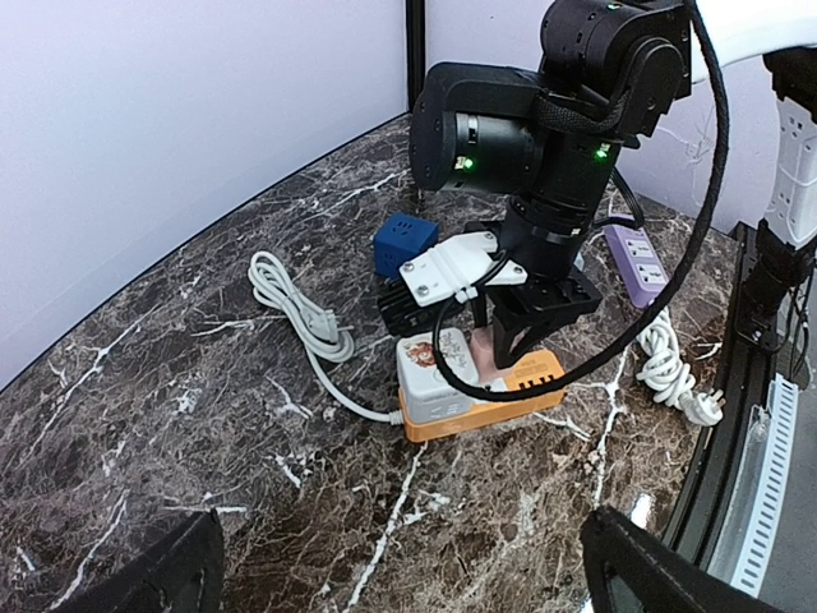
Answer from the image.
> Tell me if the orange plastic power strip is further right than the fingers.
yes
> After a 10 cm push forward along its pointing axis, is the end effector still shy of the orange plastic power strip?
yes
